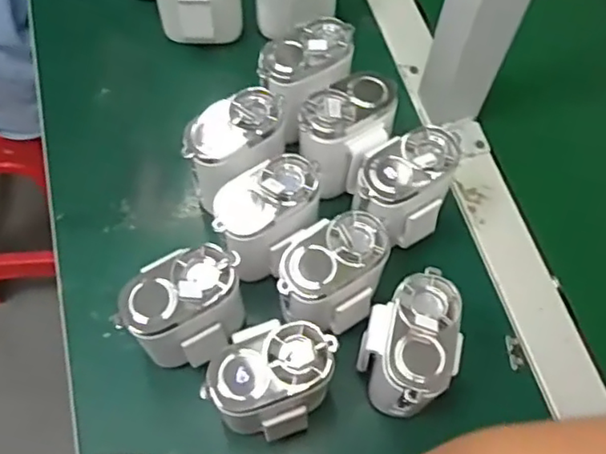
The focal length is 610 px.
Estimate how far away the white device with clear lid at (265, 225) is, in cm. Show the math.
Edge pixels: (214, 232), (317, 174)
Physical size ≈ 7.7 cm
Apparent size = √((317 - 214)² + (232 - 174)²) = 118 px
Distance = focal length · physical size / apparent size = 610 · 7.7 / 118 = 39.8 cm
